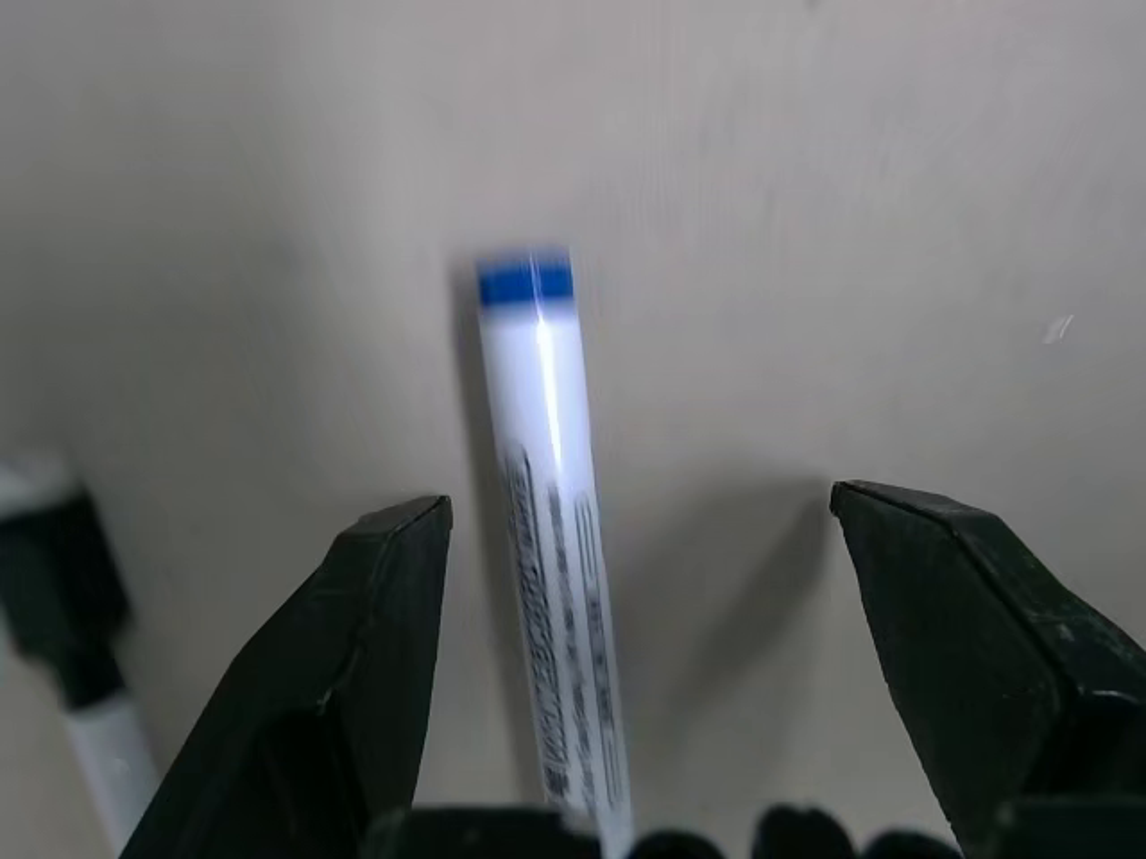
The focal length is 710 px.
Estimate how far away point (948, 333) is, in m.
0.10
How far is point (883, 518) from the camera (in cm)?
9.1
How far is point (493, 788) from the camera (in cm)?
11.9
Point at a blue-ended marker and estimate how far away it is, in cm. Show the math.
Pixel: (552, 557)
Endpoints: (509, 561), (602, 550)
Size in pixels = √((602 − 509)² + (561 − 550)²) = 94 px
Real size ≈ 1.4 cm
Depth = focal length × real size / size in pixels = 710 × 1.4 / 94 = 10.6 cm
